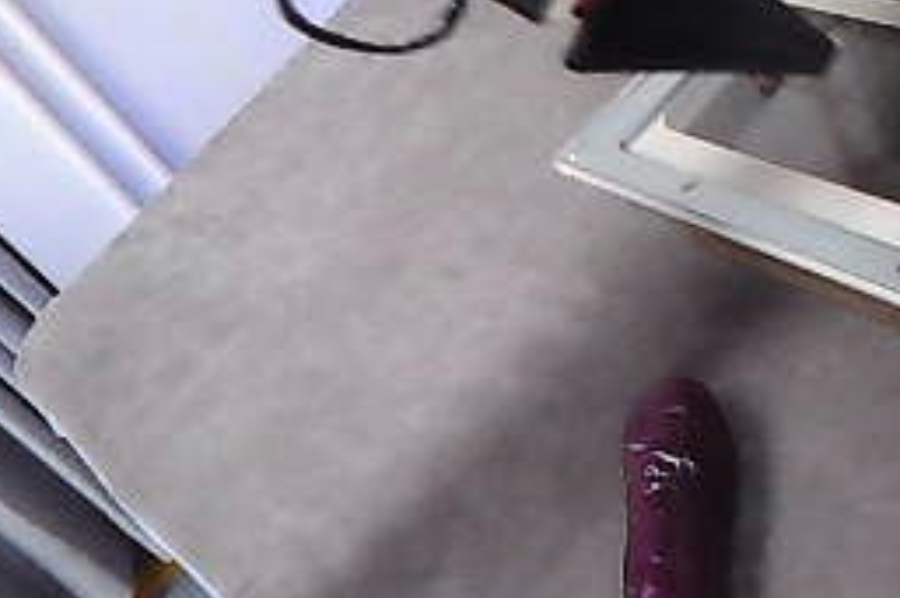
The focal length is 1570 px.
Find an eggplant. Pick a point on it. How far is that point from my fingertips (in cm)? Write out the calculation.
Where the fingertips would meet: pixel (422, 565), depth ≈ 13.4 cm
Eggplant: pixel (681, 456), depth ≈ 61.2 cm
Ahead = object depth - fingertip depth = 61.2 - 13.4 = 47.8 cm
Right of the fingertips ≈ 10.0 cm
Down from the fingertips ≈ 5.0 cm
Straight-line distance = √(ahead² + right² + down²) = √(47.8² + 10.0² + 5.0²) = 49.1 cm
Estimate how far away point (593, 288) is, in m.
0.748
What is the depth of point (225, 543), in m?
0.769
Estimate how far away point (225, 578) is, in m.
0.752
